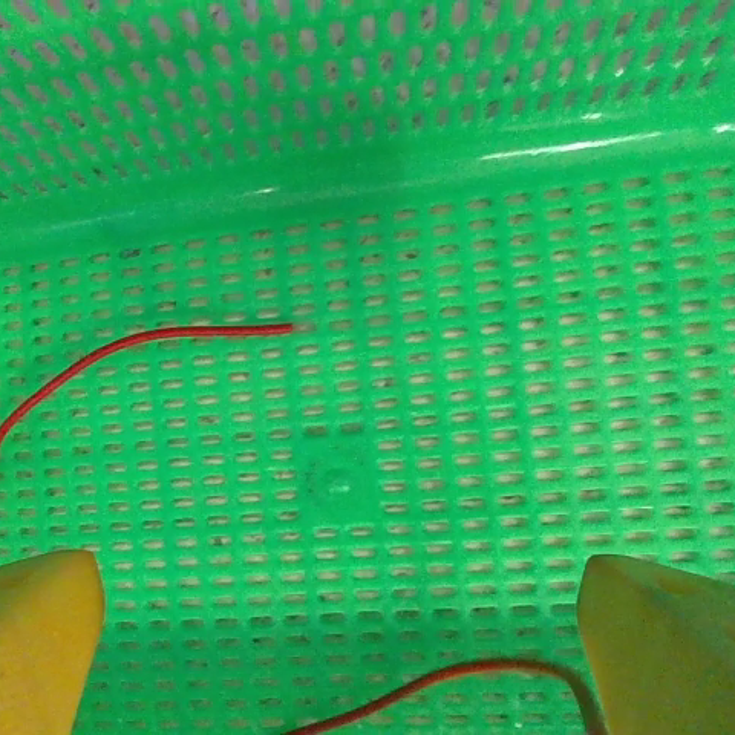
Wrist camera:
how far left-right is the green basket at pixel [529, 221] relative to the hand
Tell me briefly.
Estimate: 58 mm to the right.
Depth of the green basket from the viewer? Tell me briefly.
Roughly 183 mm from the viewpoint.
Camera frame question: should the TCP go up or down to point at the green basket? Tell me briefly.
It's up.
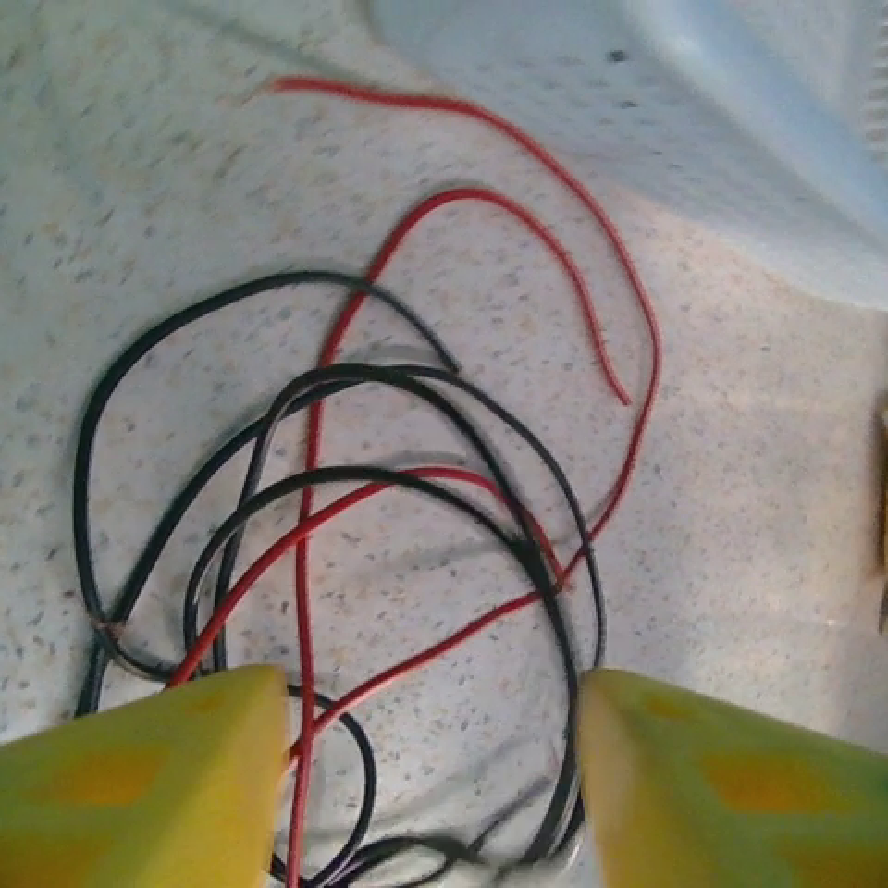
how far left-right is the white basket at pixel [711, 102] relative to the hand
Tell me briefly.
Estimate: 46 mm to the right.
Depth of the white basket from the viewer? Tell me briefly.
Roughly 120 mm from the viewpoint.
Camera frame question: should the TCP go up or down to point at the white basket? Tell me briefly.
It's up.
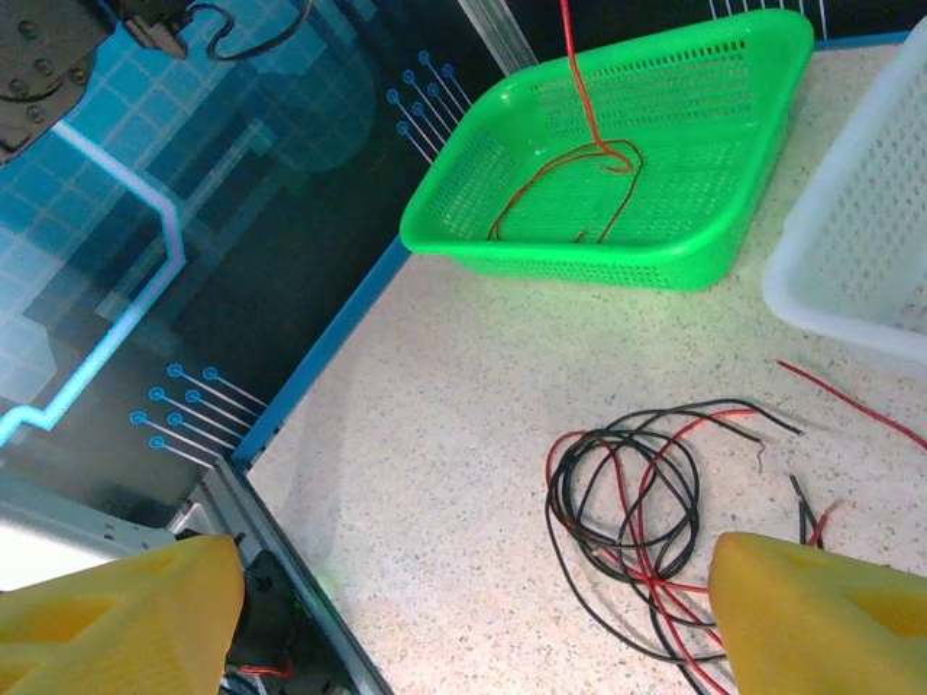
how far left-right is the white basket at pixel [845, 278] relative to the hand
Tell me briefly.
Estimate: 239 mm to the right.
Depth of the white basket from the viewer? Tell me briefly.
Roughly 357 mm from the viewpoint.
